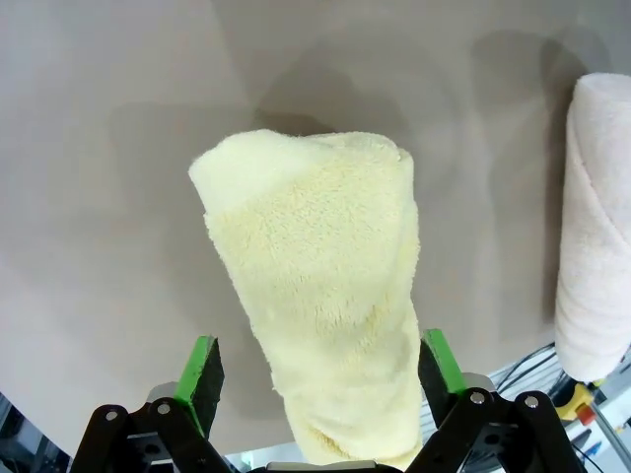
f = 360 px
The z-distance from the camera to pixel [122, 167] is 0.15 m.
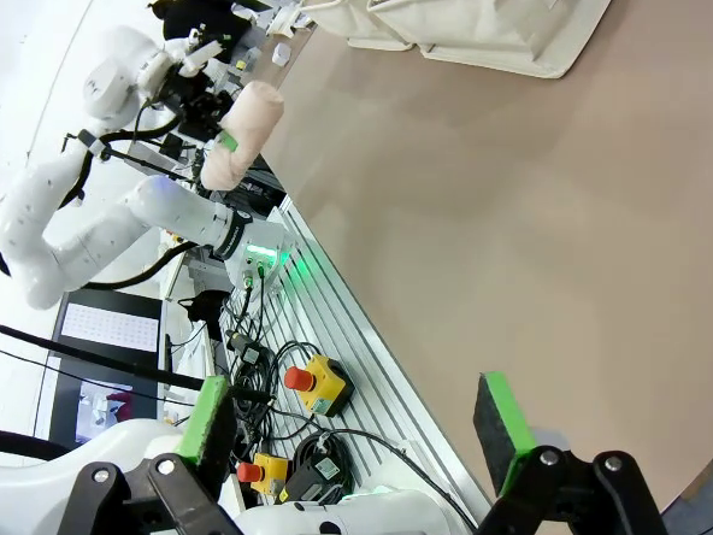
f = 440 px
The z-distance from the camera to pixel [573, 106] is 0.35 m.
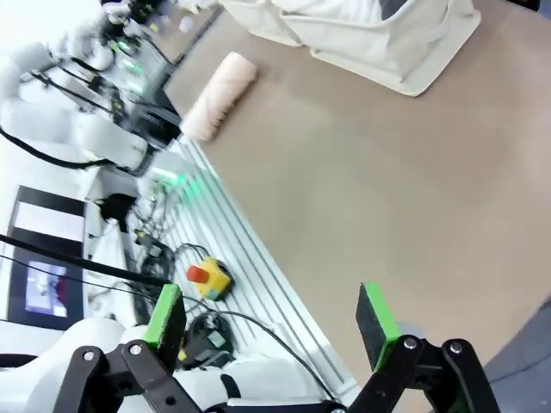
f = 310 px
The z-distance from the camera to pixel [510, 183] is 0.29 m.
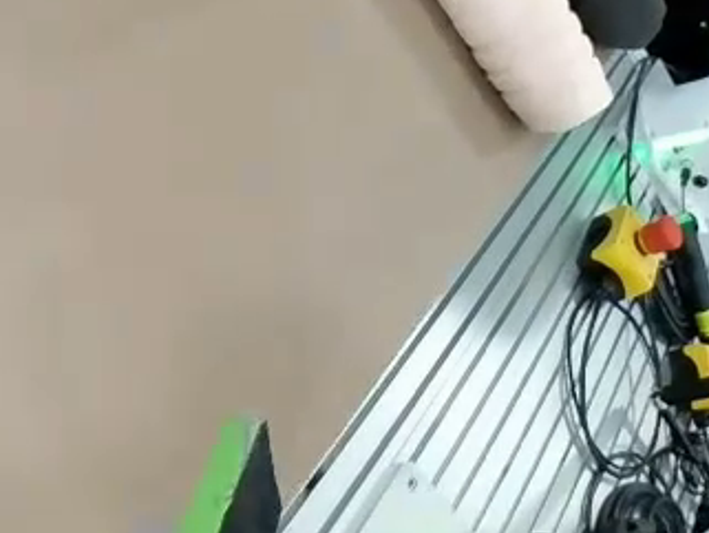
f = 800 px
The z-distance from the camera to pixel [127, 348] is 0.33 m.
